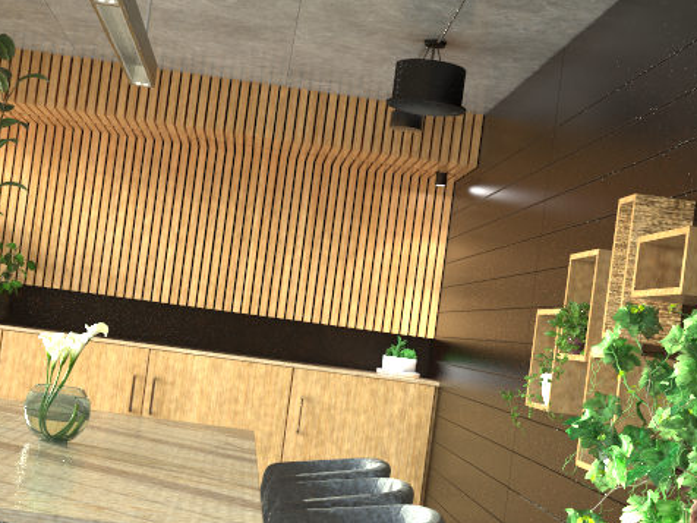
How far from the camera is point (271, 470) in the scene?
22.8 feet

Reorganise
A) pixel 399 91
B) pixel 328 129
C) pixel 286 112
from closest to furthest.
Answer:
pixel 399 91, pixel 328 129, pixel 286 112

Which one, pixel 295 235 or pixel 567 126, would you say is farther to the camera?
pixel 295 235

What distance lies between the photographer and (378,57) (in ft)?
29.6

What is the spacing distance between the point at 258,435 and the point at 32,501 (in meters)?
7.02

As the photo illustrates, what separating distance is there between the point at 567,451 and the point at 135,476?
8.56ft

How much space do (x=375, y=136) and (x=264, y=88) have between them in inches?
38.6

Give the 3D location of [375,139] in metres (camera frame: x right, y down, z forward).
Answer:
(0.22, -0.98, 10.59)

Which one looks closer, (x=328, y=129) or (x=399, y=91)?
(x=399, y=91)

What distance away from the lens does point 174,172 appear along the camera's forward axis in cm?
1157

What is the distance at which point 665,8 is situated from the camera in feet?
19.7

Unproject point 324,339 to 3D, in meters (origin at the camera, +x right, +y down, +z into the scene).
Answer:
(-0.22, 0.71, 11.81)

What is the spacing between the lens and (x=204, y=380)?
10903mm

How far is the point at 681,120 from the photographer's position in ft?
18.2

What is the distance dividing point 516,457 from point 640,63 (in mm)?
2606

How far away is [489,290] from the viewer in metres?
9.35

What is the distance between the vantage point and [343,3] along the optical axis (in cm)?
769

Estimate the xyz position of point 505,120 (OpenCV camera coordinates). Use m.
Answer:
(1.16, -1.04, 9.66)

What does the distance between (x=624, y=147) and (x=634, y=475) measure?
3.59m

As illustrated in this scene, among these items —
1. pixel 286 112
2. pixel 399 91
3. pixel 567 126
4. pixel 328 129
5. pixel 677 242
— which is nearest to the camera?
pixel 677 242

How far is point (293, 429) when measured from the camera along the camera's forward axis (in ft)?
35.9

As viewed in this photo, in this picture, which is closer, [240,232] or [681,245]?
[681,245]

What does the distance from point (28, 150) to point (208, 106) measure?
1990 mm
